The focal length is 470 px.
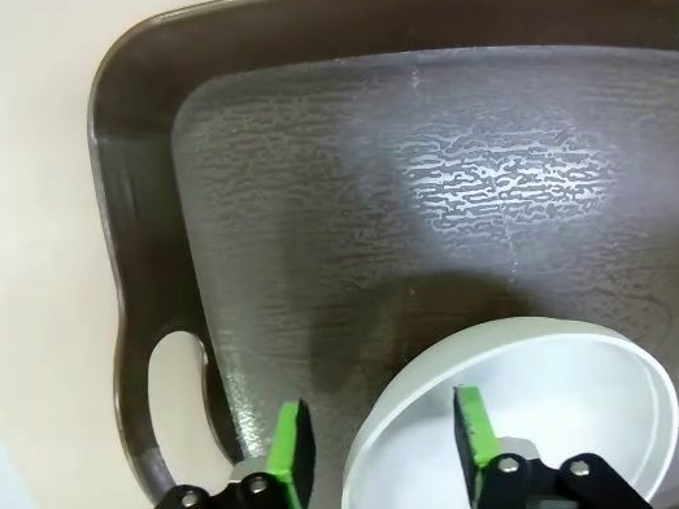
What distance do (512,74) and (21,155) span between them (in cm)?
18.0

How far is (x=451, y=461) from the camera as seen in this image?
0.521 ft

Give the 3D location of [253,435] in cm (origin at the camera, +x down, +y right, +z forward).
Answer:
(7.3, -3.5, 17.8)

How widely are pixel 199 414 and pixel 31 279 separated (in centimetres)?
8.4

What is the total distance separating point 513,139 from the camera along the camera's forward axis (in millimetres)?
158

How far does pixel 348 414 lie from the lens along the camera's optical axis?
180 mm

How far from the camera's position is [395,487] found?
0.153 meters

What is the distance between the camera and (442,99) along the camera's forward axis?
15.2 cm

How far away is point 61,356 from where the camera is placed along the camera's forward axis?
163mm

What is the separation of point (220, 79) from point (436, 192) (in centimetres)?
8.2

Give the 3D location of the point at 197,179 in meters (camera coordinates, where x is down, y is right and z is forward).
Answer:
(-0.025, -0.047, 0.150)

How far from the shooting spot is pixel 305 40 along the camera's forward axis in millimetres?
137

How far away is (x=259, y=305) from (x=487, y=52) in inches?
4.73

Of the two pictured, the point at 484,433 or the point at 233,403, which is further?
the point at 233,403

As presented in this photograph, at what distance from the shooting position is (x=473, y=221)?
16.4 cm

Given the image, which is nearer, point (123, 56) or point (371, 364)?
point (123, 56)

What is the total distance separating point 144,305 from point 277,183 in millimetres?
61

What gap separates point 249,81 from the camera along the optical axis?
143 mm

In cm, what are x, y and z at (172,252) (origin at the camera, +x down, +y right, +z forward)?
(-0.1, -5.6, 15.2)

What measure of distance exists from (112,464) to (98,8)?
0.184 meters

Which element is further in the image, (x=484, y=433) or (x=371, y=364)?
(x=371, y=364)
